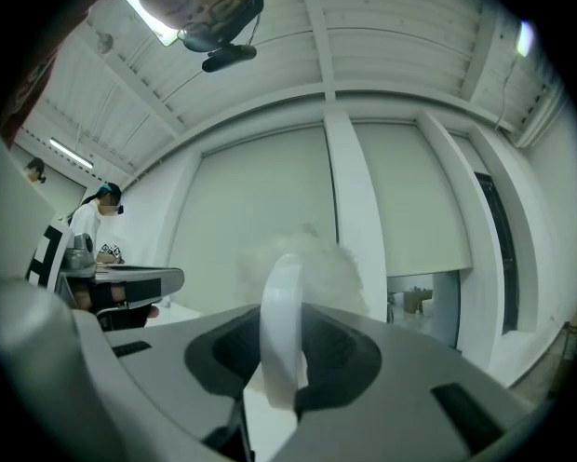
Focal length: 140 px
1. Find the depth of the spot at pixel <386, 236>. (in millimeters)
1107
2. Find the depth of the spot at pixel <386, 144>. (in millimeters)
1271
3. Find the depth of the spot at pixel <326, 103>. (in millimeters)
1198
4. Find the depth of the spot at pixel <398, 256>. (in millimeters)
1029
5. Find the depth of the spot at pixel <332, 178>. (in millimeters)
1226
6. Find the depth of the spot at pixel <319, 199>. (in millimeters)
1193
